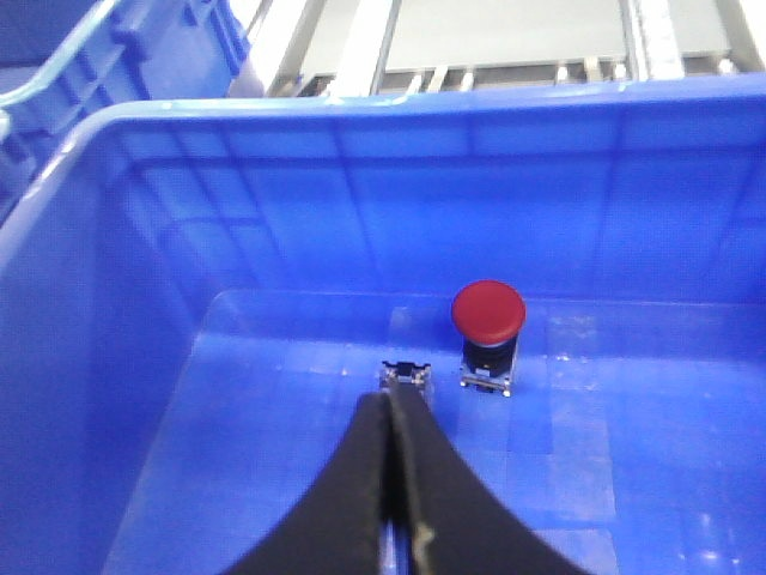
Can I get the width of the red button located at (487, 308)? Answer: Roughly 37 millimeters
